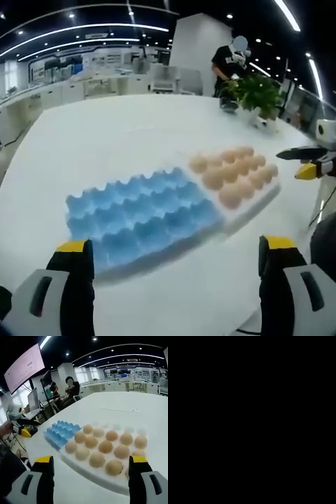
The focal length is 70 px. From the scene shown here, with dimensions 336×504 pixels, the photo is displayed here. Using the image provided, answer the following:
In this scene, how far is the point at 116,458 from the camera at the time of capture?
0.551ft

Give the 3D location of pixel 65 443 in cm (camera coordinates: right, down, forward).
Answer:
(-7.5, 9.3, 28.2)

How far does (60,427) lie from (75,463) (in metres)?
0.249

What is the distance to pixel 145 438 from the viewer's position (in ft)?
0.525

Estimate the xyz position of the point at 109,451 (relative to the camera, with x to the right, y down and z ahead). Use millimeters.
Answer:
(72, 92, 194)

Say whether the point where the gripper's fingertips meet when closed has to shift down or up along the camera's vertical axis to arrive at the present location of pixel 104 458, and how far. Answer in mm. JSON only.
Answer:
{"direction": "down", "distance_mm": 44}

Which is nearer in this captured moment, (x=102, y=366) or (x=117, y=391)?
(x=117, y=391)

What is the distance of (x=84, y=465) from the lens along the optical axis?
0.182 meters

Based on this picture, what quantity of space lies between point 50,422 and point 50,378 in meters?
1.384

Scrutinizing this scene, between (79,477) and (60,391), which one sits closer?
(79,477)

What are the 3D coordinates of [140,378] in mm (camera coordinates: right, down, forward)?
(2273, -1783, 2005)

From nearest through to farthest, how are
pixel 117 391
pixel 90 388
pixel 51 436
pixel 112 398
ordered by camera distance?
pixel 51 436, pixel 112 398, pixel 117 391, pixel 90 388

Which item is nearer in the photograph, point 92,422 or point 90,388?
point 92,422

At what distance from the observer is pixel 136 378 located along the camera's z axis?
82.63 inches

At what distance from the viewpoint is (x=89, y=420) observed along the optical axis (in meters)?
0.443

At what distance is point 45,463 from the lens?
7.6 cm

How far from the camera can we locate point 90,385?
3195mm

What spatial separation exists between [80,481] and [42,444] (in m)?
0.311

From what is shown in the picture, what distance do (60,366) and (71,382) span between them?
3051mm

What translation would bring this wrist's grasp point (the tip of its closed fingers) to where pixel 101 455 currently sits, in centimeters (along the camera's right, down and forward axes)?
(2.5, 3.7, 6.0)

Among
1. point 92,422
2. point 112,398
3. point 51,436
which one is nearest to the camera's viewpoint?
point 51,436

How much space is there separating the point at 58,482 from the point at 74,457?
110 millimetres

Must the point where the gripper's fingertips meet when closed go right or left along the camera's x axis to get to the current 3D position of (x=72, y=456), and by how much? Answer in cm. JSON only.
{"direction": "left", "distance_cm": 6.4}

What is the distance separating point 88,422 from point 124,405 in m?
0.321

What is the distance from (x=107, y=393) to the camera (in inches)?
35.92

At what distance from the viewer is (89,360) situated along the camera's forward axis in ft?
14.056

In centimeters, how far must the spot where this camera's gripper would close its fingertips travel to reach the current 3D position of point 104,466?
7.2
